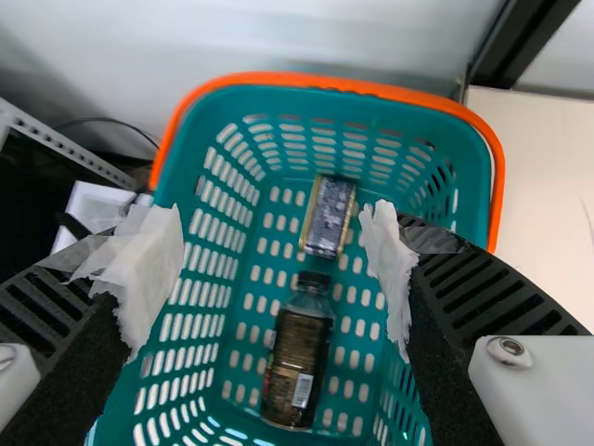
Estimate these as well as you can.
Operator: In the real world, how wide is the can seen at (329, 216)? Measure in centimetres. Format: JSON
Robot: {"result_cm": 5.1}
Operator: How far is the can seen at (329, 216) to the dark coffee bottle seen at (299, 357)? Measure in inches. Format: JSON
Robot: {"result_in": 6.3}
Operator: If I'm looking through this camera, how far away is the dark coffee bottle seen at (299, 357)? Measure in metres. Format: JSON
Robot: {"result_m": 0.383}
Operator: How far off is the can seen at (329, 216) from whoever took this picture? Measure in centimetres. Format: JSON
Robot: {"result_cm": 42.9}
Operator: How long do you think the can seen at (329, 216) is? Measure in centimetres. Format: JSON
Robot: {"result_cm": 9.9}
